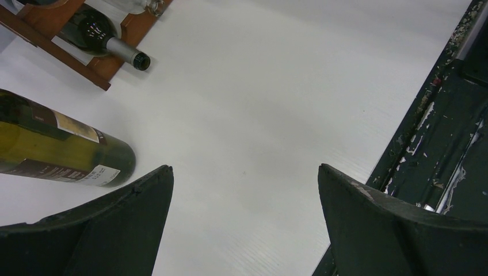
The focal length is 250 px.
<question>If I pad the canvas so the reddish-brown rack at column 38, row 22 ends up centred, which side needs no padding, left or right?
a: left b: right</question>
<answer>b</answer>
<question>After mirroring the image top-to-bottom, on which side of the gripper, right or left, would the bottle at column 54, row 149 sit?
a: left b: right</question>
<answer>a</answer>
